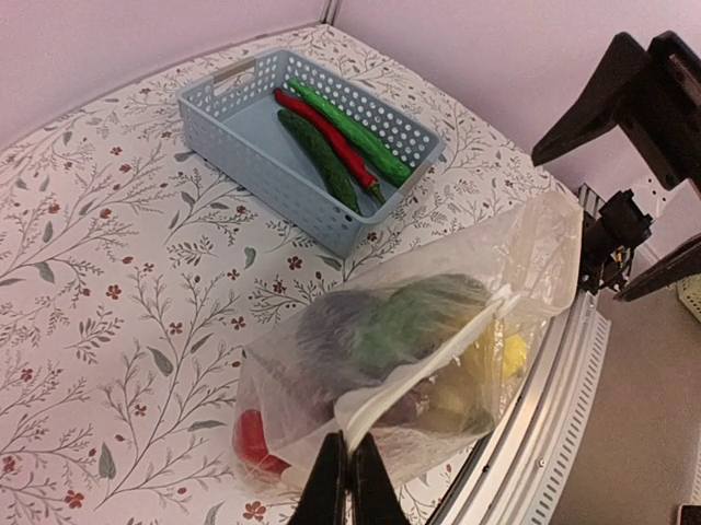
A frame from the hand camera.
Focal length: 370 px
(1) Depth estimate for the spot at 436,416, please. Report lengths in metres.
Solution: 0.154 metres
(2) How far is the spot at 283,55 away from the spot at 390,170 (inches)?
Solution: 9.6 inches
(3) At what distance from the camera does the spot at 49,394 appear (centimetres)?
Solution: 25.5 centimetres
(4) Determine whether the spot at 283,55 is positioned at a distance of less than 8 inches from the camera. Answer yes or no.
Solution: No
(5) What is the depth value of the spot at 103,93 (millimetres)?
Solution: 479 millimetres
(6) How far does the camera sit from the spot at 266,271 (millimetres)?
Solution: 390 millimetres
